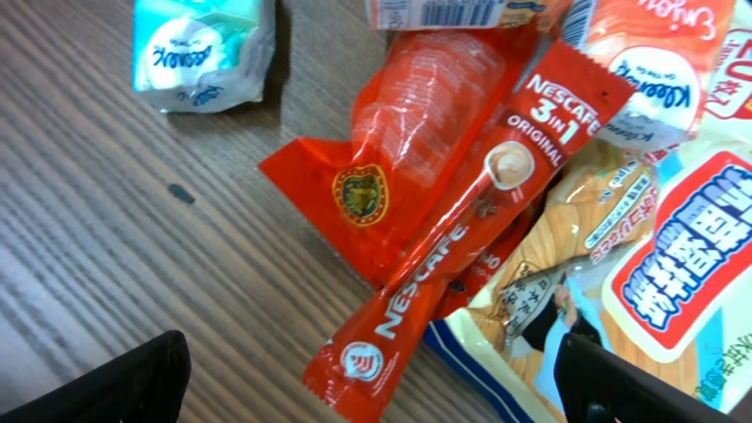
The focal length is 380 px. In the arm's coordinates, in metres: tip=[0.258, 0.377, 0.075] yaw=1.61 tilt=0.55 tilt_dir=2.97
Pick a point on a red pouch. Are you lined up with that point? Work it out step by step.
Red pouch: at (364, 186)
Going straight down, the gripper lands at: (360, 325)
Gap right in the image ≈ 0.003 m
Gap up in the image ≈ 0.050 m
Image right, in the arm's axes = (cos(yaw), sin(yaw)) = (cos(1.61), sin(1.61)) = (-0.039, 0.999)
Image up, in the arm's axes = (-sin(yaw), cos(yaw)) = (-0.999, -0.039)
Move = gap right × image right + gap up × image up = 0.003 × (-0.039, 0.999) + 0.050 × (-0.999, -0.039) = (-0.050, 0.001) m
New position = tip + move = (0.258, 0.377) + (-0.050, 0.001) = (0.208, 0.378) m
Length of the move = √((-0.050)² + 0.001²) = 0.050 m
Lined up (within 0.02 m)? 0.050 ≥ 0.02, so no
